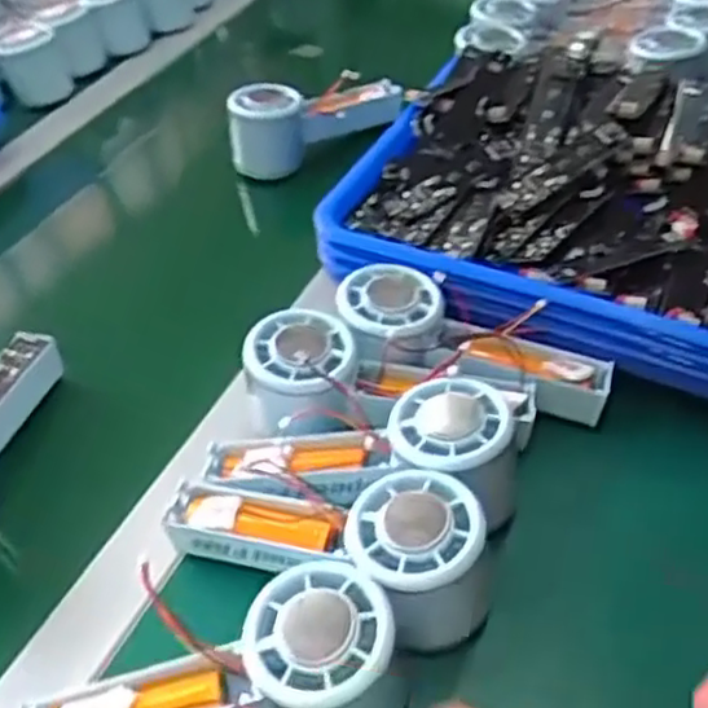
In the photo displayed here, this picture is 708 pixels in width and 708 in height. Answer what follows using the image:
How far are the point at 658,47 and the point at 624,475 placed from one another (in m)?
0.406

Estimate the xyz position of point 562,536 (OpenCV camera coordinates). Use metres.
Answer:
(0.108, 0.094, 0.445)

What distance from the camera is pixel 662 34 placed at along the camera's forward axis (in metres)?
0.712

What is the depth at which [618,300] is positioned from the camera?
1.505ft

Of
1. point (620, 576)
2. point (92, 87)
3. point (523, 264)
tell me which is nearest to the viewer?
point (620, 576)

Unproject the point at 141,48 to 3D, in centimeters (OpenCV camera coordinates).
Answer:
(-22.4, -32.3, 87.3)

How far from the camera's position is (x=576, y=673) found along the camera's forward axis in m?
0.400

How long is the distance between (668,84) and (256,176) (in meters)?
0.314

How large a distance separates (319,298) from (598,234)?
18.9 centimetres

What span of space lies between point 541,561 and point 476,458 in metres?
0.091

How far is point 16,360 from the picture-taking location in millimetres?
495

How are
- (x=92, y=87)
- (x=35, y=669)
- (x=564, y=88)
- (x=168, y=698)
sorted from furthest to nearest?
(x=92, y=87), (x=564, y=88), (x=35, y=669), (x=168, y=698)

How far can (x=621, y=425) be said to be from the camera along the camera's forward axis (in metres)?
0.469

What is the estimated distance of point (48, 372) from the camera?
1.658 feet

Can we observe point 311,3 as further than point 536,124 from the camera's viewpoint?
Yes

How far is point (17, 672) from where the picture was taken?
373mm

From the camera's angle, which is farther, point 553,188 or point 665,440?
point 553,188

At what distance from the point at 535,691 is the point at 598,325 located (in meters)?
0.185

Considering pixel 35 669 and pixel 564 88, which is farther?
pixel 564 88

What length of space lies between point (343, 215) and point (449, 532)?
9.79 inches

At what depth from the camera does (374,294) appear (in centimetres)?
46.6

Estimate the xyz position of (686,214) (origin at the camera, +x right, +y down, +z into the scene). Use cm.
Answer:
(20.2, -8.5, 51.3)

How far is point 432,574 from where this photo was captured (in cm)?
34.2
